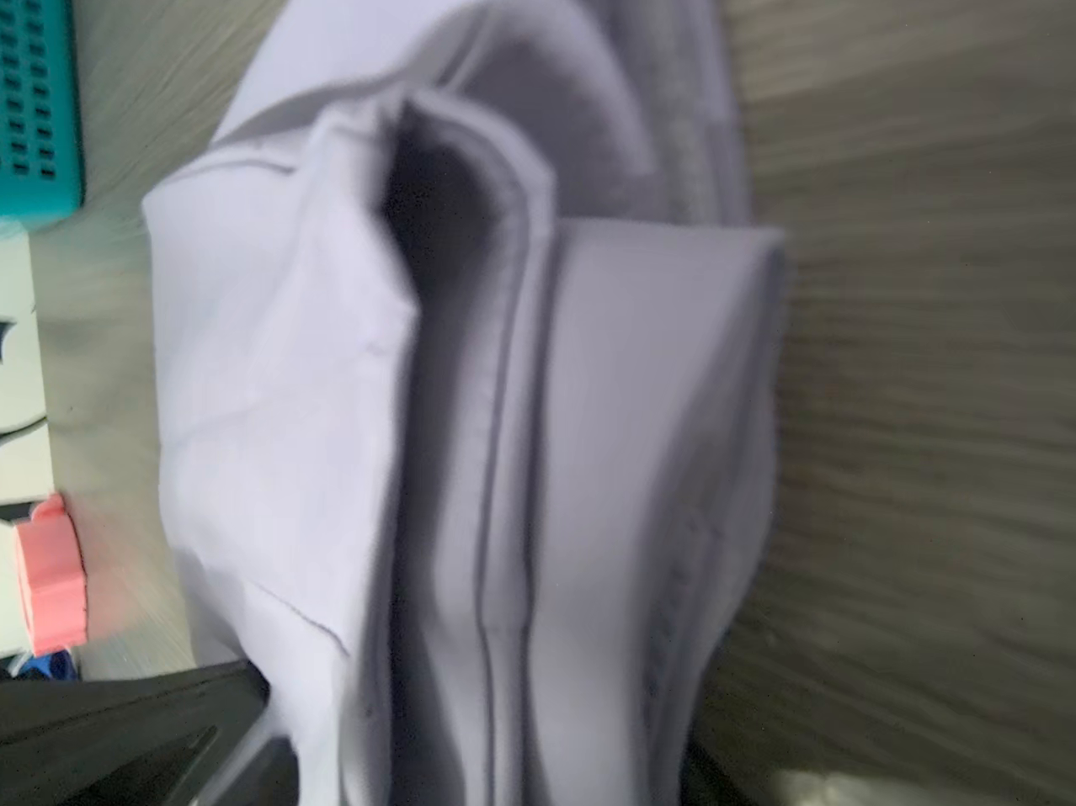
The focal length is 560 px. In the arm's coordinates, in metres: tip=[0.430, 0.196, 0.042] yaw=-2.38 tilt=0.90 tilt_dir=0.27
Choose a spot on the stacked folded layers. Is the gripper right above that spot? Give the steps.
Stacked folded layers: at (494, 538)
Going straight down, the gripper lands at: (474, 758)
Error right in the picture ≈ 0.012 m
Error up in the picture ≈ 0.038 m
Picture right, in the arm's axes = (cos(yaw), sin(yaw)) = (cos(-2.38), sin(-2.38)) = (-0.724, -0.690)
Picture up, in the arm's axes = (-sin(yaw), cos(yaw)) = (0.690, -0.724)
Move = error right × picture right + error up × picture up = 0.012 × (-0.724, -0.690) + 0.038 × (0.690, -0.724) = (0.018, -0.036) m
Goal = tip + move = (0.430, 0.196) + (0.018, -0.036) = (0.448, 0.160) m
Distance to move = √(0.018² + (-0.036)²) = 0.040 m
Lined up (within 0.02 m)? 0.040 ≥ 0.02, so no
